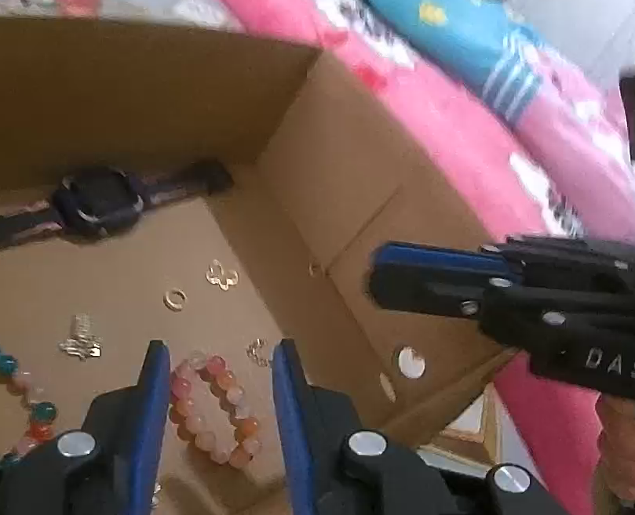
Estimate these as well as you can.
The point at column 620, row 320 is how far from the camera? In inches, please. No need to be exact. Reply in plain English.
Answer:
Relative to the camera, the point at column 620, row 320 sits at a depth of 5 inches.
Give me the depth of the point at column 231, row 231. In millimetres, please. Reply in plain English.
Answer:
Seen from the camera, the point at column 231, row 231 lies at a depth of 306 millimetres.
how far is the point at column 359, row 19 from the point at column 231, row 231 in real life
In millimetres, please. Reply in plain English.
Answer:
Measured in 3D, the distance from the point at column 231, row 231 to the point at column 359, row 19 is 520 millimetres.
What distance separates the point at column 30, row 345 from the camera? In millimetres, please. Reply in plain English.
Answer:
The point at column 30, row 345 is at a depth of 190 millimetres.
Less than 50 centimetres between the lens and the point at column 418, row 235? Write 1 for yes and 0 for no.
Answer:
1
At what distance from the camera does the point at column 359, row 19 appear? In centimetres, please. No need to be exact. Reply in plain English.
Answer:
From the viewpoint of this photo, the point at column 359, row 19 is 67 centimetres away.
